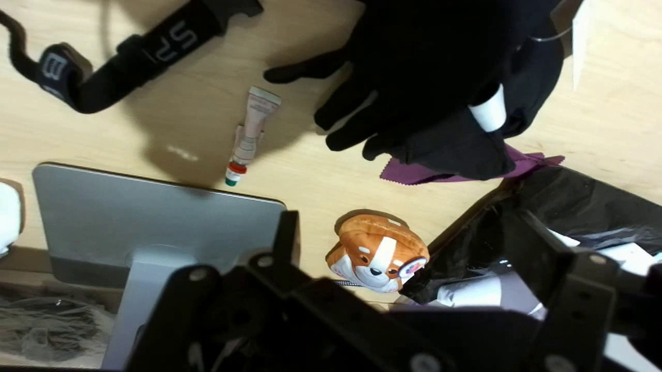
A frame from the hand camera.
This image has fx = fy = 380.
(1) Compared with the point at (61,109), is the point at (375,258) farther from the camera? Yes or no?
Solution: yes
(2) What's the distance from my viewpoint to the point at (331,236) in centimetres?
Solution: 48.3 cm
(3) What's the depth of the point at (5,355) in this frame in centimetres?
Solution: 47.0 cm
(4) I need the depth offset of the point at (92,320) relative to the point at (213,75), please. (in centimetres)
Solution: 15.6 cm
